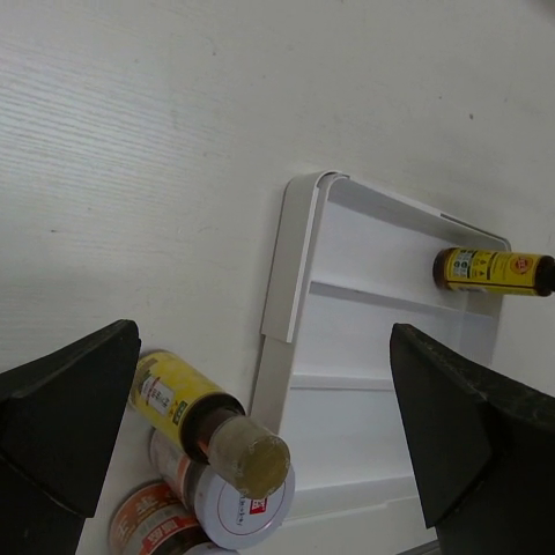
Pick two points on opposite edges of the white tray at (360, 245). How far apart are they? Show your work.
Real size: about 27.5 cm
Edges: (349, 508), (401, 196)
Size in pixels = sqrt((401 - 349)^2 + (508 - 196)^2) = 316 px
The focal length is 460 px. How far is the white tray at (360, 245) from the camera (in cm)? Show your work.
Depth = focal length * real size / size in pixels = 460 * 27.5 / 316 = 40.0 cm
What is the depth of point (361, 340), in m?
0.417
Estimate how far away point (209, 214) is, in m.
0.334
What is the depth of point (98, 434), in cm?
12.1
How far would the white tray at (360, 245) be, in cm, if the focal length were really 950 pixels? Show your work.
Depth = focal length * real size / size in pixels = 950 * 27.5 / 316 = 82.7 cm
